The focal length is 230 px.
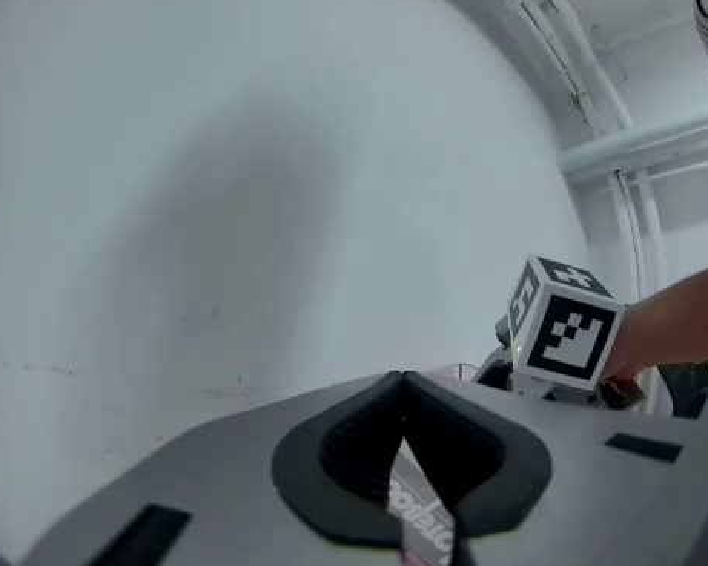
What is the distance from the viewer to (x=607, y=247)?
3.364 feet

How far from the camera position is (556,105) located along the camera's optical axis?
1019mm

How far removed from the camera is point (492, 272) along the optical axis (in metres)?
0.515

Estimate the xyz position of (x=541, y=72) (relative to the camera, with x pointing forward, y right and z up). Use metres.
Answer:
(0.990, 1.384, 1.632)

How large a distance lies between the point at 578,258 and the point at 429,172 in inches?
48.10

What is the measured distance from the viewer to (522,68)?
2.924ft

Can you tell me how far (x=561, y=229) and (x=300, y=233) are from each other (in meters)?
1.187

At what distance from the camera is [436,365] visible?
0.411 metres

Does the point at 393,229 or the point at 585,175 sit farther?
the point at 585,175

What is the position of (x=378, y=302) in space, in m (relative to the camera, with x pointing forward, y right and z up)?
(0.366, 0.038, -0.032)

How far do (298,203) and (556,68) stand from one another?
1.832 m

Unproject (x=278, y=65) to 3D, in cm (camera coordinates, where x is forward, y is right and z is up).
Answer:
(29.7, -14.6, 36.2)

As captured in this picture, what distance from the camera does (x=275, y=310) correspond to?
0.296 m

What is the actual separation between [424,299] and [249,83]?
1.536 feet

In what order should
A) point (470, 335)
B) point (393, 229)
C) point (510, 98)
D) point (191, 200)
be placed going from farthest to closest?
1. point (510, 98)
2. point (470, 335)
3. point (393, 229)
4. point (191, 200)

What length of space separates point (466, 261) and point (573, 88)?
179.2 centimetres

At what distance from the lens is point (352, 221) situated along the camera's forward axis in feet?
1.152

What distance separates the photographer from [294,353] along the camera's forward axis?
0.303 metres

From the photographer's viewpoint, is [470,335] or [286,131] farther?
[470,335]

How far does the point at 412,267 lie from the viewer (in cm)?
40.0

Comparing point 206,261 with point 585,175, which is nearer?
point 206,261

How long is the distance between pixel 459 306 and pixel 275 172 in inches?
16.44

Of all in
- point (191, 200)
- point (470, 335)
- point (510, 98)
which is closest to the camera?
point (191, 200)
